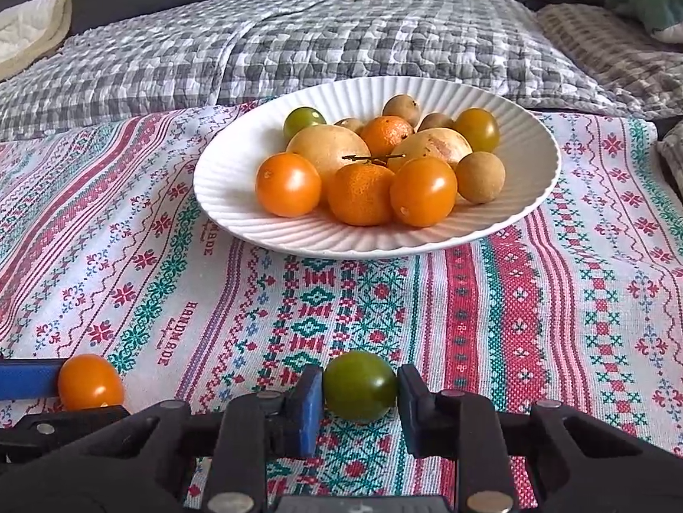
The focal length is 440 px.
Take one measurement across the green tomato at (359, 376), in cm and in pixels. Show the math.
Physical span: about 2.5 cm
Edges: (358, 350), (362, 424)
Apparent span = sqrt((362 - 358)^2 + (424 - 350)^2) = 74 px
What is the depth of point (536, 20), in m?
0.606
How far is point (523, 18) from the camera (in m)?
0.550
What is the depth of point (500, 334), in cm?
18.8
